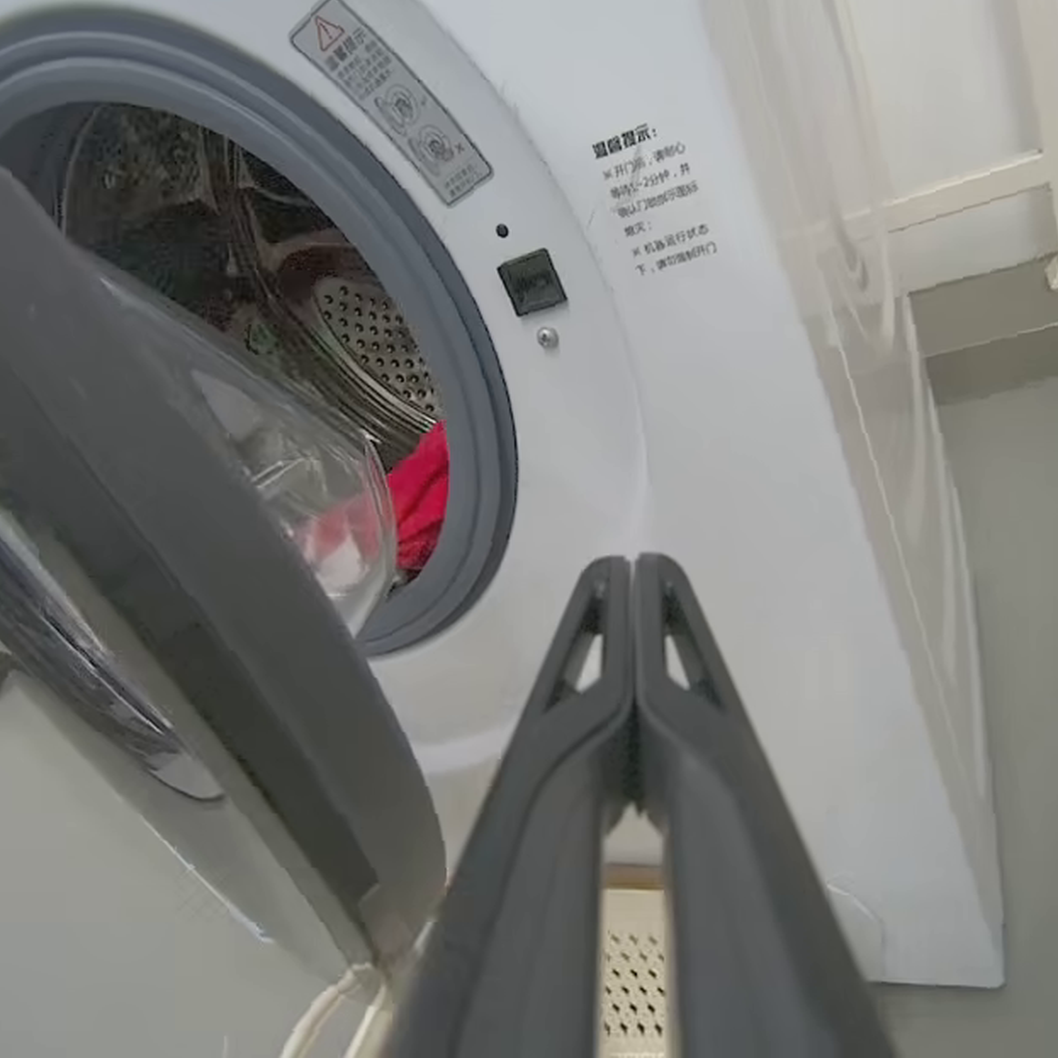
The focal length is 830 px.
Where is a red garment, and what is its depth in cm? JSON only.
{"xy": [416, 491], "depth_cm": 47.5}
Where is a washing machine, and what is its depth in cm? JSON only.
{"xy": [386, 160], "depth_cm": 31.4}
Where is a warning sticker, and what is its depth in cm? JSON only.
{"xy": [333, 36], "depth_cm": 29.3}
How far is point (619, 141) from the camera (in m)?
0.268
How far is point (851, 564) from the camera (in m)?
0.331
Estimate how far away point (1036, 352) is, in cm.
102.2
